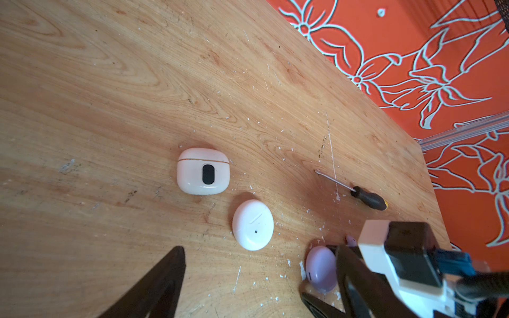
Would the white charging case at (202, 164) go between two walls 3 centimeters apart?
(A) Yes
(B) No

(B) No

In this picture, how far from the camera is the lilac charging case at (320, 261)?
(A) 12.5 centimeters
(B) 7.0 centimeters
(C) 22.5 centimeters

(C) 22.5 centimeters

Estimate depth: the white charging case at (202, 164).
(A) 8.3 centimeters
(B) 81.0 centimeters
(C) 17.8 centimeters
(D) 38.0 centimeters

(C) 17.8 centimeters

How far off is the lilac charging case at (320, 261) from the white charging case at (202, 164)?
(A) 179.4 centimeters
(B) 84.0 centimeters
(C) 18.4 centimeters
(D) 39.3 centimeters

(C) 18.4 centimeters

